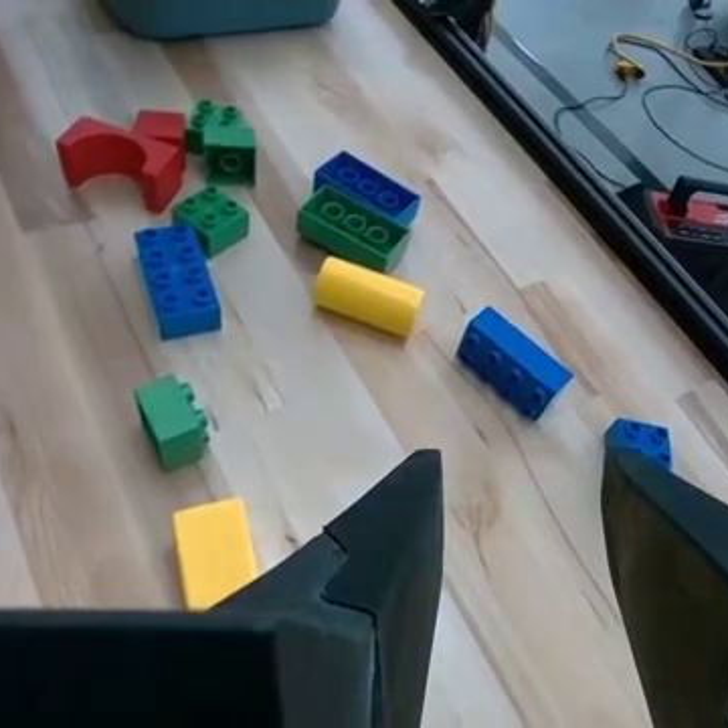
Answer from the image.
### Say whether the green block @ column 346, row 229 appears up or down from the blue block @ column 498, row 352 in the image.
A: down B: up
B

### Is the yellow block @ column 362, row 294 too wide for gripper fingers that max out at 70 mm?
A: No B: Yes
A

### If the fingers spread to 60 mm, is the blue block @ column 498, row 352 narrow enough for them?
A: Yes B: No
A

